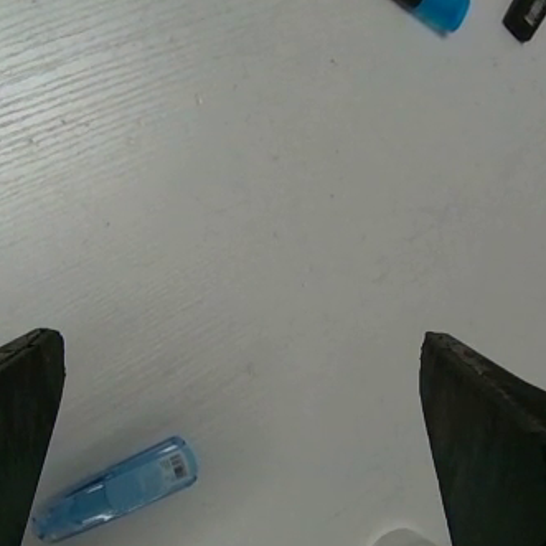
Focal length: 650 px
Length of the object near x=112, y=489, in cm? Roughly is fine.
9 centimetres.
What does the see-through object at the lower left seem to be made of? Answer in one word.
Plastic
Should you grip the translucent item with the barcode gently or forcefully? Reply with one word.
Gently
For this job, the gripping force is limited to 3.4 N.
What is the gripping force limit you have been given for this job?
3.4 N
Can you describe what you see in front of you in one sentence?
Between two dark gripper fingers is a pale tabletop with a translucent blue plastic item at the lower left, a blue-and-black item and a small black item cut off at the top right, and part of a white object at the bottom edge.
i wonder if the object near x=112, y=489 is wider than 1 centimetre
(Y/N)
Y.
